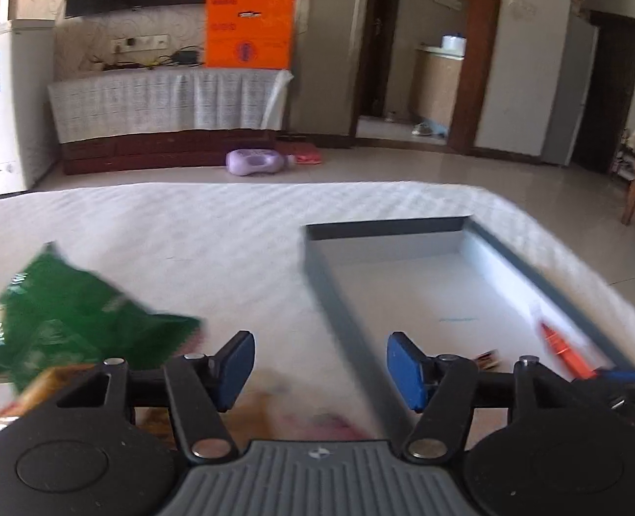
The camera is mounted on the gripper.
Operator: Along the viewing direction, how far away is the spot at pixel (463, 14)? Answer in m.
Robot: Roughly 3.046 meters.
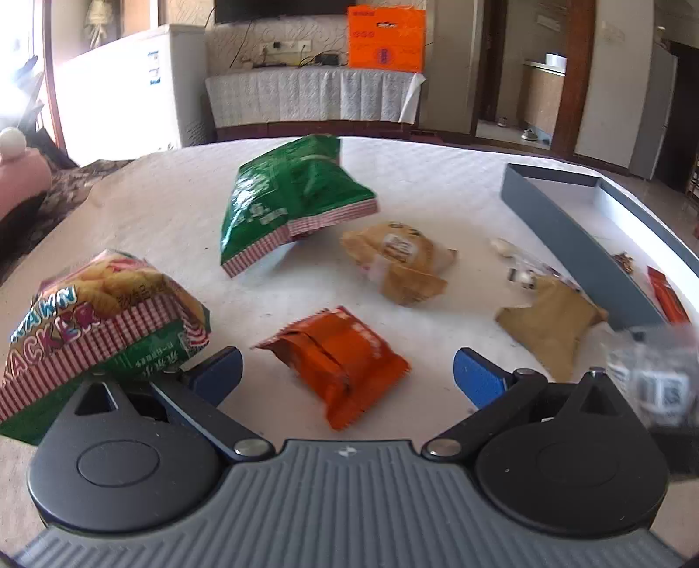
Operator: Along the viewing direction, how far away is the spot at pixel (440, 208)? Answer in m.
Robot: Roughly 0.315 meters.
